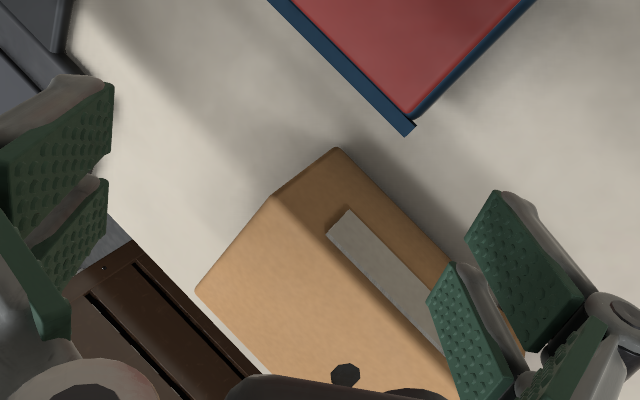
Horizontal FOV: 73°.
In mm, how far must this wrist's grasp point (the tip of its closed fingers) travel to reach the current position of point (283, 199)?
121

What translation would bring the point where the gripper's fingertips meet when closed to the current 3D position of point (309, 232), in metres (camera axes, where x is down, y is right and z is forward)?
(0.016, 0.001, 0.117)

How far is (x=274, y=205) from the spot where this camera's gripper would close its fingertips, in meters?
0.120

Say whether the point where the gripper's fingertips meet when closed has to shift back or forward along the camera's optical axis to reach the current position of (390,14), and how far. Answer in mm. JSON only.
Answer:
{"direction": "forward", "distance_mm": 66}

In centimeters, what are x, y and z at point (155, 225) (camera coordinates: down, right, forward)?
(2.9, -18.6, 48.9)

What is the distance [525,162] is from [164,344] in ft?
1.751

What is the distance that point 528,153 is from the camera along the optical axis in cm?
25.8

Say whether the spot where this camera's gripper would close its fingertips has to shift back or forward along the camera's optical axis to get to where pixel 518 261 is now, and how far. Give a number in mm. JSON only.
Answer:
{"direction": "back", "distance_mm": 21}

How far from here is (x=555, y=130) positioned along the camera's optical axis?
0.805 feet

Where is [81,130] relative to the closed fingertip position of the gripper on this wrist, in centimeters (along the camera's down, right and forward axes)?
(-2.0, -4.8, -3.5)

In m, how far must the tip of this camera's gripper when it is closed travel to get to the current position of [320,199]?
0.138

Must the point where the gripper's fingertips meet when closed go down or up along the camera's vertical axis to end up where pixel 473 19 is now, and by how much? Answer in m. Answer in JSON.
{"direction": "up", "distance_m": 0.081}

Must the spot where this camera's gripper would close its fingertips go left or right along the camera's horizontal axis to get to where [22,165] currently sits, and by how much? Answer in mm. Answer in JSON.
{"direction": "left", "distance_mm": 46}

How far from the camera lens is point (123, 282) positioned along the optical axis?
621 millimetres

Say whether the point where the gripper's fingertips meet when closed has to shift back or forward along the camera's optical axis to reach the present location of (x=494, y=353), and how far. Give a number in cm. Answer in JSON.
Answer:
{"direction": "back", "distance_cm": 1.9}

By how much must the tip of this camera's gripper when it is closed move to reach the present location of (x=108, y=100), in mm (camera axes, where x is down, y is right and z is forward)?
(-29, -47, -24)

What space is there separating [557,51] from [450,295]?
0.162 meters

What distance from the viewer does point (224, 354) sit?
0.648m

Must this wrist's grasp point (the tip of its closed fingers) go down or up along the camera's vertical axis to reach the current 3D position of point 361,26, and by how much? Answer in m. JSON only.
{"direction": "up", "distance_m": 0.088}

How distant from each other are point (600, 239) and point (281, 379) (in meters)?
0.288
